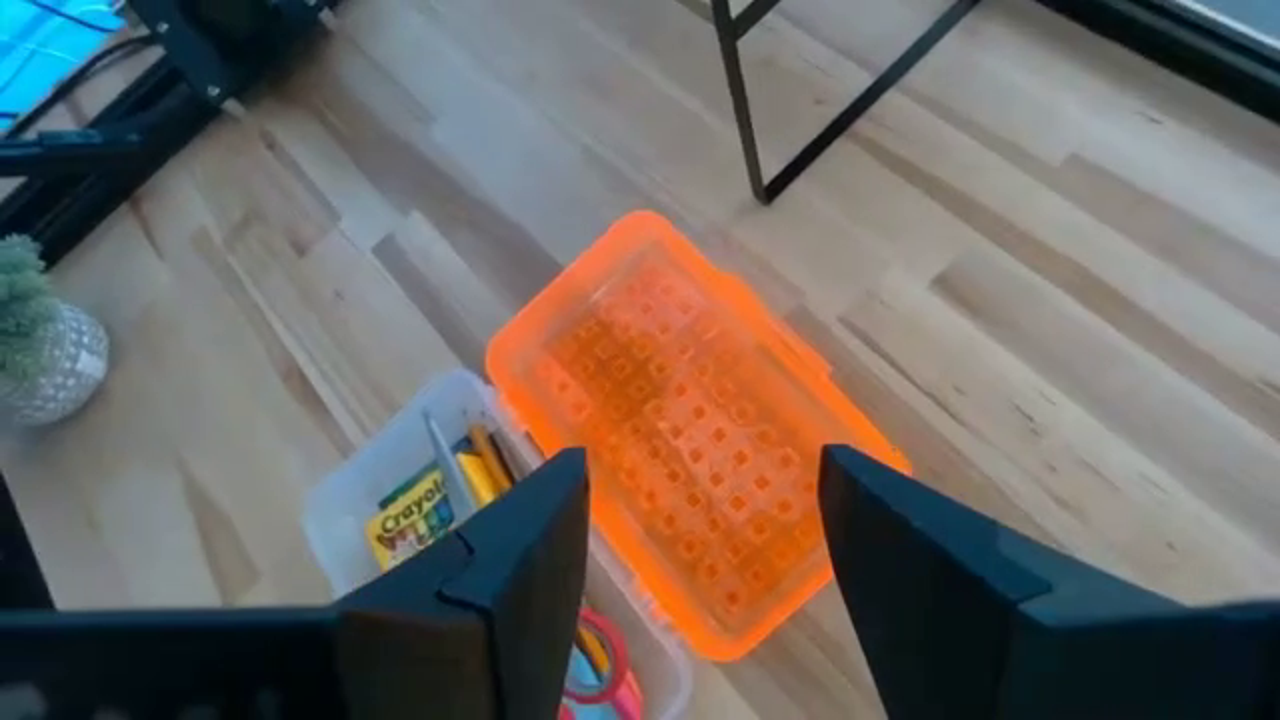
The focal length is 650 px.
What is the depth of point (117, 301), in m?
0.499
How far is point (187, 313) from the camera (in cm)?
48.0
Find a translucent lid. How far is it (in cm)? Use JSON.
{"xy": [651, 371], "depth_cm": 37.2}
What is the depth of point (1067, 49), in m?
0.376
